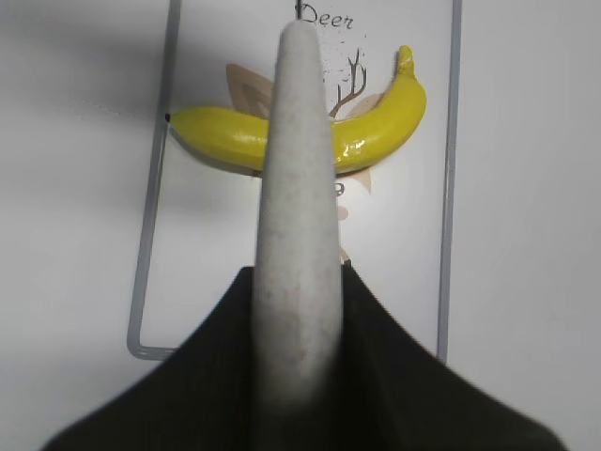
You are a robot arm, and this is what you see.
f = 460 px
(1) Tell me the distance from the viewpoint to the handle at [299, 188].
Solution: Roughly 101 millimetres.
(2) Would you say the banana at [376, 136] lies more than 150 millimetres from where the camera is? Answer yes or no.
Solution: Yes.
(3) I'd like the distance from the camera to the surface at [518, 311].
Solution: Roughly 353 millimetres.
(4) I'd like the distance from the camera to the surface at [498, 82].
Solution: Roughly 372 millimetres.
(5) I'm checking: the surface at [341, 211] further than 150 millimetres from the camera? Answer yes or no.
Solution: Yes.
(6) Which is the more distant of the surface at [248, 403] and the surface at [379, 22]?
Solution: The surface at [379, 22].
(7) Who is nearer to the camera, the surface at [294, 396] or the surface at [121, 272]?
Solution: The surface at [294, 396].
